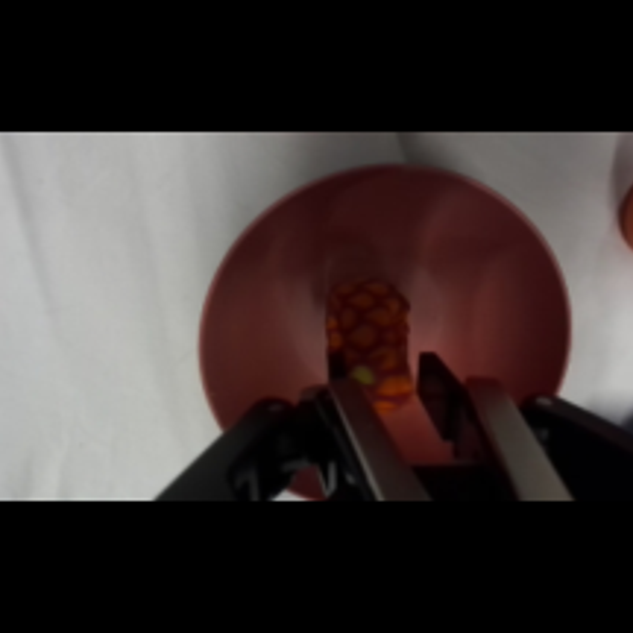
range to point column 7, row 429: 242 millimetres.
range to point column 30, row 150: 196 millimetres.
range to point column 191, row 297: 218 millimetres.
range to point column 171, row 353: 228 millimetres.
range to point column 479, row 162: 197 millimetres.
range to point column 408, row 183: 155 millimetres.
